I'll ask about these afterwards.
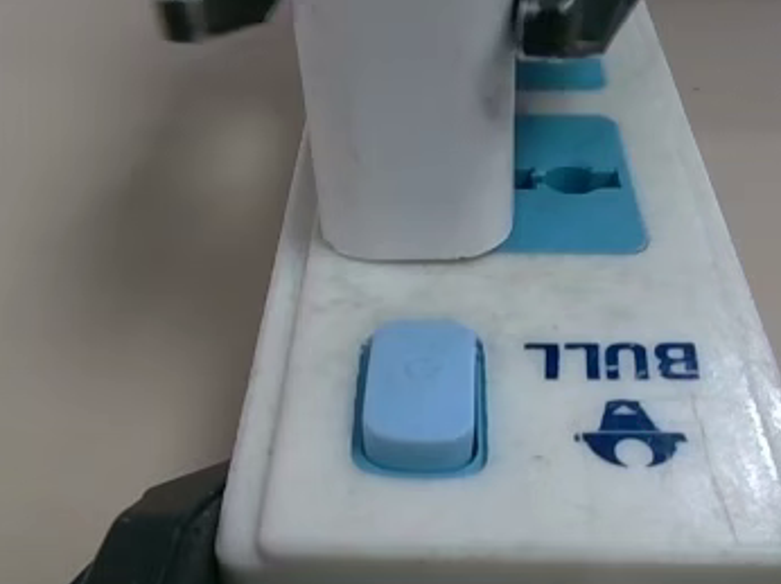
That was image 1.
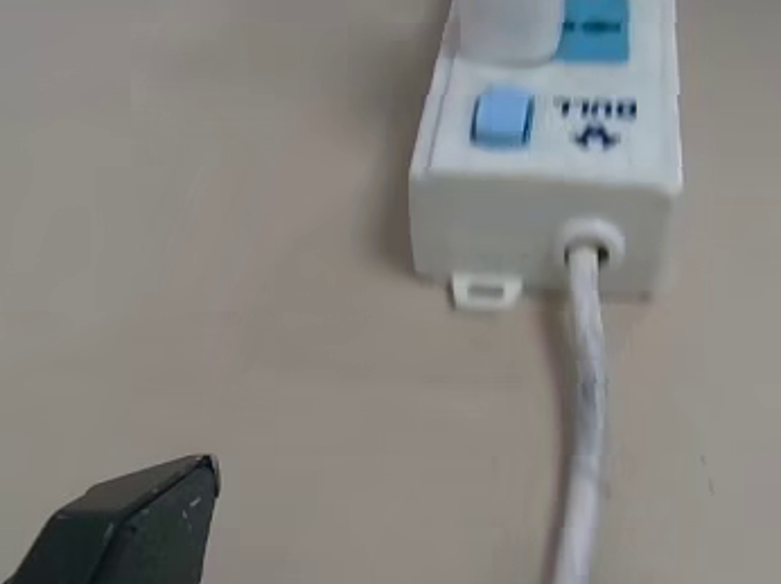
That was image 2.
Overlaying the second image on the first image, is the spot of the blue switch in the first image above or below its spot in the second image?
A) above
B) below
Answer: B
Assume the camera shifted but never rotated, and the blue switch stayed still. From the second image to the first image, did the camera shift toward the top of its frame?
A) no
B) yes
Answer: B
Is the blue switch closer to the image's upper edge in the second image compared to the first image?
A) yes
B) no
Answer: A
